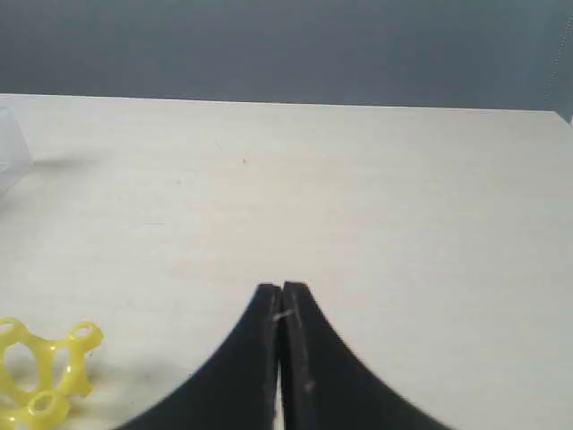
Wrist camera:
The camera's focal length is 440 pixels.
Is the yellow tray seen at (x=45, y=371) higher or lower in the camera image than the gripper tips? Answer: lower
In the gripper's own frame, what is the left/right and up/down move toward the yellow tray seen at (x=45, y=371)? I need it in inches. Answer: left: 6.0 in, down: 5.2 in
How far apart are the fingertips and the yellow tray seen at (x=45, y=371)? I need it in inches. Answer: 9.4 in
